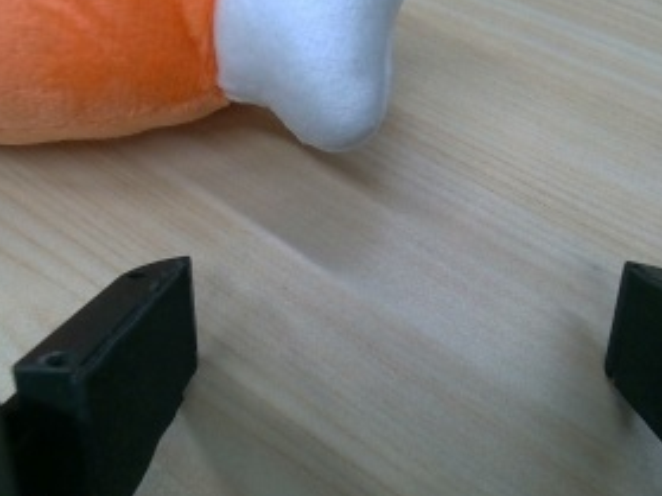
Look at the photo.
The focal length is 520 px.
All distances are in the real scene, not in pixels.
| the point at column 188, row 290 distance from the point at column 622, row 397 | 3.3 inches |
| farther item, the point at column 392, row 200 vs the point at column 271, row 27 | the point at column 392, row 200 |
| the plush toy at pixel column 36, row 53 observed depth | 3.6 inches |
